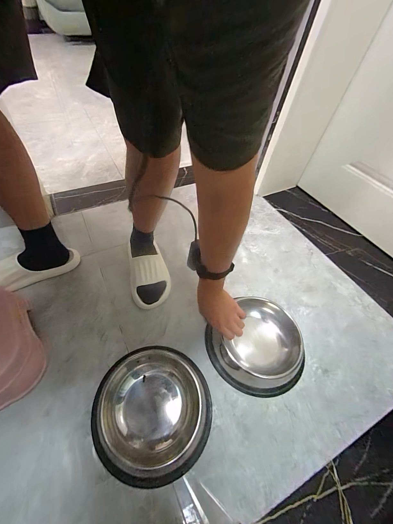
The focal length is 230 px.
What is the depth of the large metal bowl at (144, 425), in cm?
52.3
